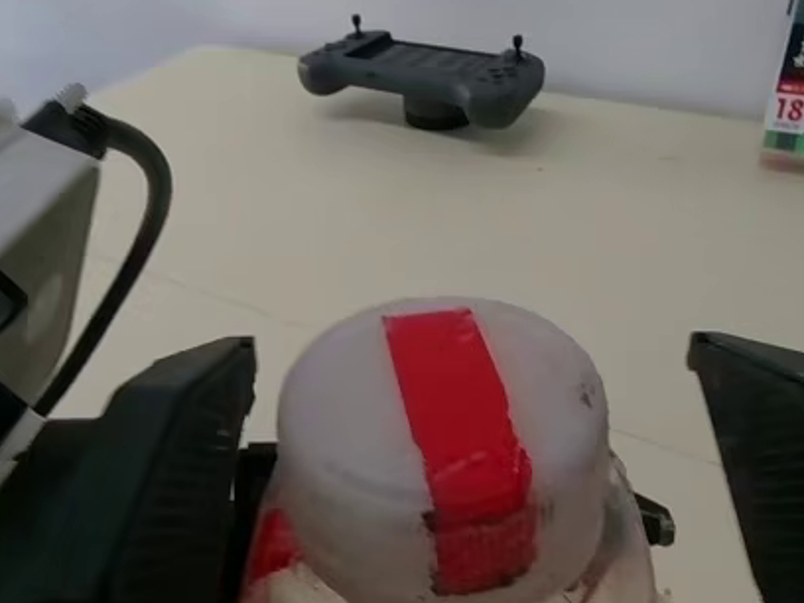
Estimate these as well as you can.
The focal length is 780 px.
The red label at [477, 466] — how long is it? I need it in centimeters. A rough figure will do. 3
